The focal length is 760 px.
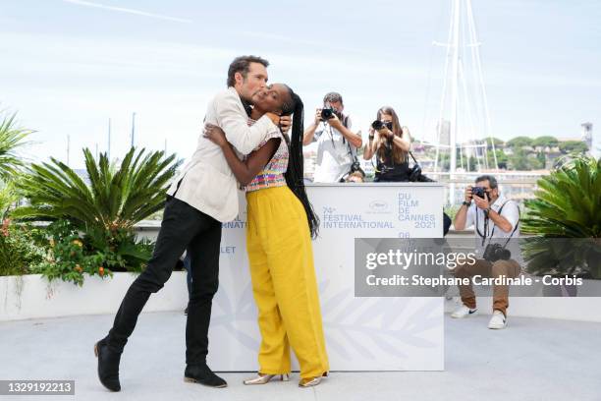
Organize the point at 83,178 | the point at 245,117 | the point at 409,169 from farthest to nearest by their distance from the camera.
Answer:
the point at 83,178
the point at 409,169
the point at 245,117

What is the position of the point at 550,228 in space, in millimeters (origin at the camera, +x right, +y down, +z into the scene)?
(2328, 261, 7105)

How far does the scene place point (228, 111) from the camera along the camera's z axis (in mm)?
3838

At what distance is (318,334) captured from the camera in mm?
4109

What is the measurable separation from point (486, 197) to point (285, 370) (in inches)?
109

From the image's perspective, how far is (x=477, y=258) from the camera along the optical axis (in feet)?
21.4

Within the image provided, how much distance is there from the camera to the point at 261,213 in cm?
403

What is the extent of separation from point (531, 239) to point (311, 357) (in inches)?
148

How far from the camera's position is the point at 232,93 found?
3.89m

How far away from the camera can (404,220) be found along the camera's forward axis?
14.4 ft

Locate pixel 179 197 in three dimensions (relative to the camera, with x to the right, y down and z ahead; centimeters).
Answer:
(-61, -2, 386)

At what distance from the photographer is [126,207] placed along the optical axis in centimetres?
689

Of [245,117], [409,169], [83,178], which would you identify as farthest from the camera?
[83,178]

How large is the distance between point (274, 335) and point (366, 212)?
0.88 meters

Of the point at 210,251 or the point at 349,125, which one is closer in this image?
the point at 210,251

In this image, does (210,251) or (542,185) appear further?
(542,185)

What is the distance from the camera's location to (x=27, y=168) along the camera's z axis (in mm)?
7133

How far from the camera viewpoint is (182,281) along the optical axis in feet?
21.8

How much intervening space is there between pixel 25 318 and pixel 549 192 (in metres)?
4.81

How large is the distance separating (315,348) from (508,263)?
9.10 feet

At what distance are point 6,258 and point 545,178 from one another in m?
4.96

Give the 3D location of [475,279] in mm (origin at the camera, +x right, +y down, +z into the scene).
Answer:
(1510, 681, 6570)

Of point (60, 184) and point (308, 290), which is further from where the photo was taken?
point (60, 184)
